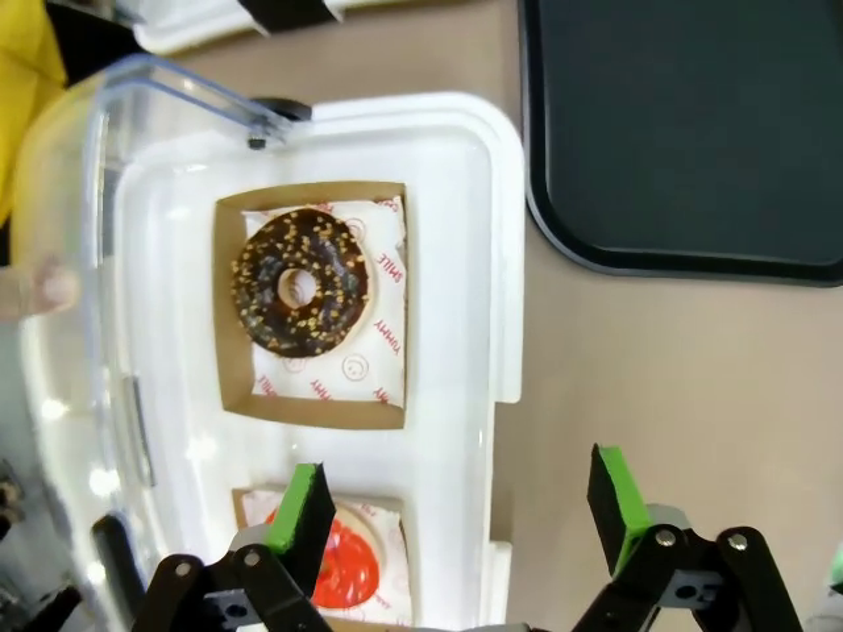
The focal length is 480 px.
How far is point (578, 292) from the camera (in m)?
0.280
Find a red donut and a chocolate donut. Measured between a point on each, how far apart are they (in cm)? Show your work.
Red donut: at (345, 568), depth ≈ 29.6 cm
Chocolate donut: at (300, 282), depth ≈ 29.1 cm
Gap in the image plane ≈ 19.5 cm
Depth gap = 29.6 − 29.1 = 0.5 cm
Total distance = √(gap in the image plane² + depth gap²) = √(19.5² + 0.5²) = 19.5 cm
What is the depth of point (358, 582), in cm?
29.8
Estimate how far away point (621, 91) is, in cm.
25.7
